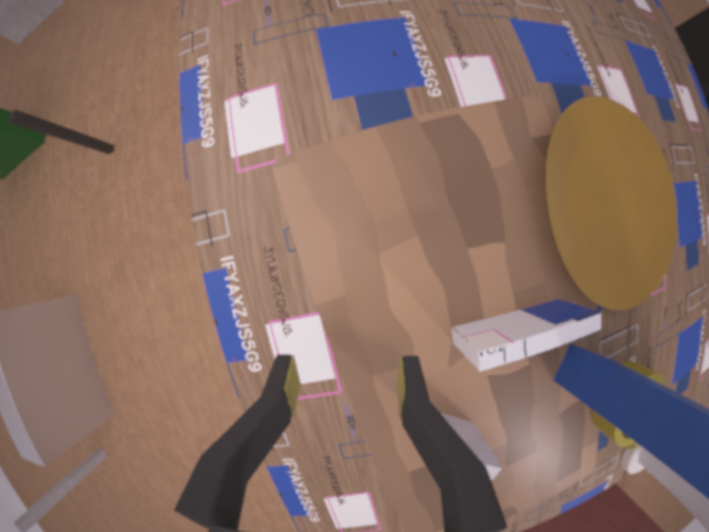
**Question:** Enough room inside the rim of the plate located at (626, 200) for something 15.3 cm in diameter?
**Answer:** Yes.

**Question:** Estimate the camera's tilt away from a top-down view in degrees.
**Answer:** 4

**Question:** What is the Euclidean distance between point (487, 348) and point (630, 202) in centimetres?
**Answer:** 26.1

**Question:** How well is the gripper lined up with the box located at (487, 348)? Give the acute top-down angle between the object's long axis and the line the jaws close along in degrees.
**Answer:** 11

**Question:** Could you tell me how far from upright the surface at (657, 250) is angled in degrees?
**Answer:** 69

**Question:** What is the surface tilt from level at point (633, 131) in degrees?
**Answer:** 22

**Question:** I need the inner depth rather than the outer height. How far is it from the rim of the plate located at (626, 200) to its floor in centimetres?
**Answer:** 1.5

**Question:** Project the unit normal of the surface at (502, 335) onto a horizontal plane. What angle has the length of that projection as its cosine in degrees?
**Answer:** 0

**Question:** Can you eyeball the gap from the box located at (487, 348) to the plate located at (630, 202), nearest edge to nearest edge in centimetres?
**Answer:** 1.8

